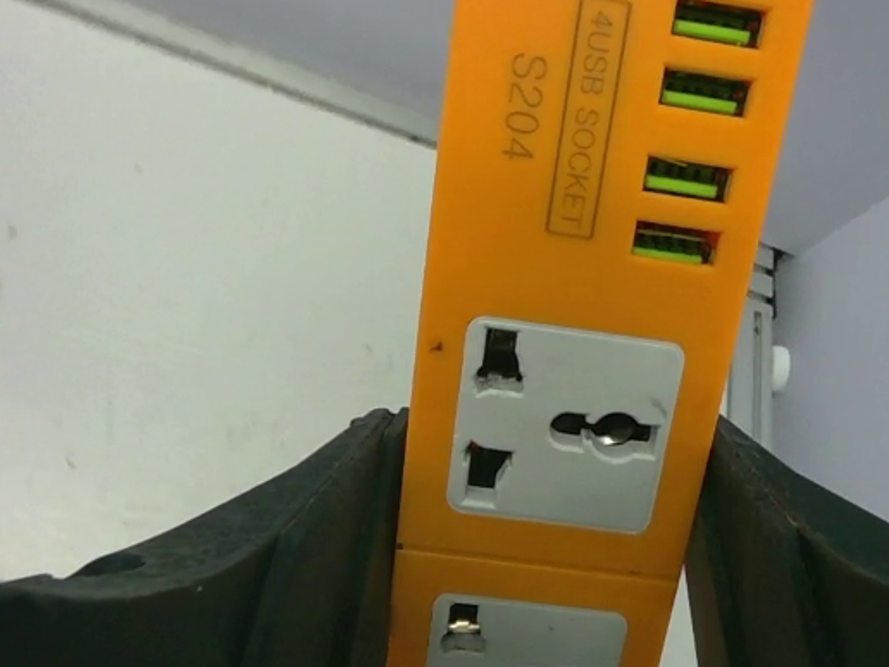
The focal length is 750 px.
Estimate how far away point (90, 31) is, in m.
0.481
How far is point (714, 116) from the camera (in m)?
0.098
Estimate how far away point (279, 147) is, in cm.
50.7
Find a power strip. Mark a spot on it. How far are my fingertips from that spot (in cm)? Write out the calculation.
Where the fingertips would meet: at (540, 420), depth: about 14.9 cm
Power strip: at (634, 18), depth: about 9.4 cm
Forward = object depth - fingertip depth = 9.4 - 14.9 = -5.5 cm
Right of the fingertips: about 1.3 cm
Down from the fingertips: about -5.7 cm
Distance = sqrt(forward^2 + right^2 + down^2) = sqrt((-5.5)^2 + 1.3^2 + (-5.7)^2) = 8.0 cm
